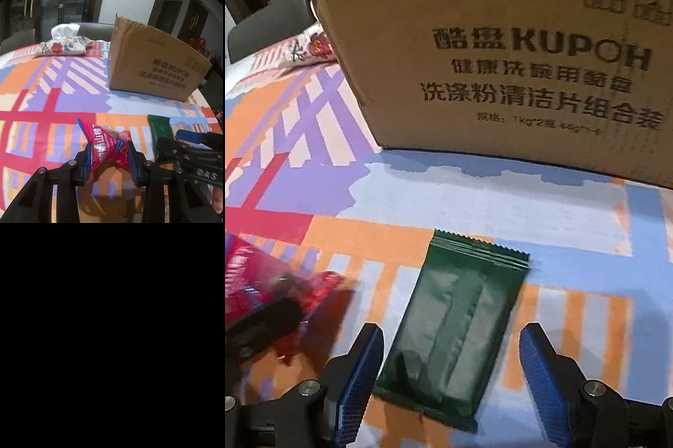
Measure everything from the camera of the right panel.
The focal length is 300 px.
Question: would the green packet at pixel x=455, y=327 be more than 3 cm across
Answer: yes

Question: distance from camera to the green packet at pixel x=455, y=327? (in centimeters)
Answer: roughly 13.8 cm

